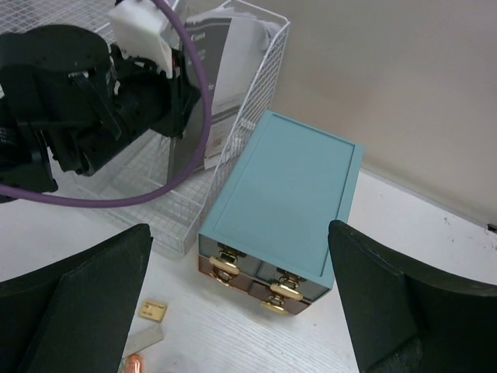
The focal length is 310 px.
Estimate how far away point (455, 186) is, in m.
0.589
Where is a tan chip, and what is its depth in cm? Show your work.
Location: (153, 311)
Edges: (141, 306), (164, 314)
Span in the image = √((164 - 141)² + (314 - 306)²) = 24 px
Actual span ≈ 3.4 cm
Distance from the camera = focal length × actual span / span in the image = 310 × 3.4 / 24 = 43.9 cm
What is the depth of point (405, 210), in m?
0.590
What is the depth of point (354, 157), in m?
0.442
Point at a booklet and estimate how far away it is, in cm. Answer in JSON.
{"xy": [213, 70], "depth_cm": 39.0}
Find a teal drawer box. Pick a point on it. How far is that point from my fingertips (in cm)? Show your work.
Where the fingertips would meet: pixel (239, 228), depth ≈ 14.9 cm
Teal drawer box: pixel (287, 186), depth ≈ 40.3 cm
Forward = object depth - fingertip depth = 40.3 - 14.9 = 25.4 cm
Right of the fingertips ≈ 5.5 cm
Down from the fingertips ≈ -2.2 cm
Straight-line distance = √(forward² + right² + down²) = √(25.4² + 5.5² + (-2.2)²) = 26.1 cm
